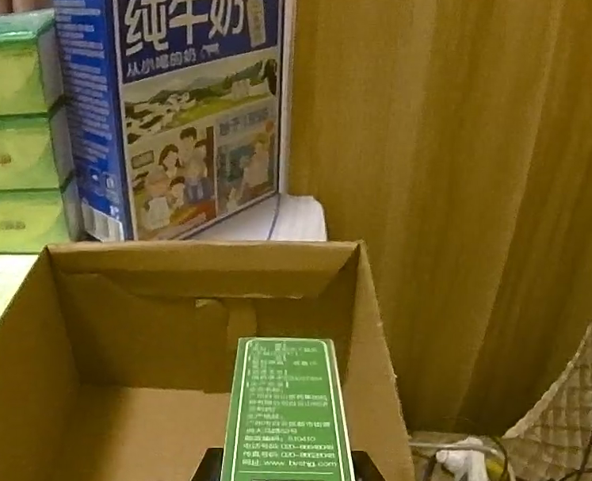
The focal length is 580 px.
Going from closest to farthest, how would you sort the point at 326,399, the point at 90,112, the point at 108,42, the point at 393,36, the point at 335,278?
1. the point at 326,399
2. the point at 335,278
3. the point at 108,42
4. the point at 90,112
5. the point at 393,36

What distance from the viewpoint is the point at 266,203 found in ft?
2.273

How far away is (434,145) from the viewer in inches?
27.00

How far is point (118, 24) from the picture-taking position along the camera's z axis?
459mm

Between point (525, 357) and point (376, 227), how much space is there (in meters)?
0.354

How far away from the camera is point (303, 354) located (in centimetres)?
14.0

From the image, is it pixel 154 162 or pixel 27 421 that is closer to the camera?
pixel 27 421

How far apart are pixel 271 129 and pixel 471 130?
0.773 feet

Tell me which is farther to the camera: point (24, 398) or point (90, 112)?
point (90, 112)

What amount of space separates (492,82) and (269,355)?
59.9cm

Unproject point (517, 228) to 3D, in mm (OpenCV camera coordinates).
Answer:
(292, -21, 750)

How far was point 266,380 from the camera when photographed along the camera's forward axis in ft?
0.427

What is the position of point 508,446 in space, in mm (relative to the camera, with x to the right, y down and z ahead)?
(322, 301, 810)

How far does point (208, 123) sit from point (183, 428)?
0.312 m

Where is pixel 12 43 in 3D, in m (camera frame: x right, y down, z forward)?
(-0.247, -0.182, 0.463)

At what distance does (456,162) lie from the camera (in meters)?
0.698

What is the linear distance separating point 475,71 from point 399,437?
0.517 m

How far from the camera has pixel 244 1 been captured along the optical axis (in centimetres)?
55.9

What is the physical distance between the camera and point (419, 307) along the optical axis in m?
0.808

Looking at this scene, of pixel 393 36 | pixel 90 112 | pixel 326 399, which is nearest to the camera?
pixel 326 399

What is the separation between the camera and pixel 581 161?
70.5 centimetres

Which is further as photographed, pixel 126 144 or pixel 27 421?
pixel 126 144

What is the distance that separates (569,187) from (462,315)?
239mm
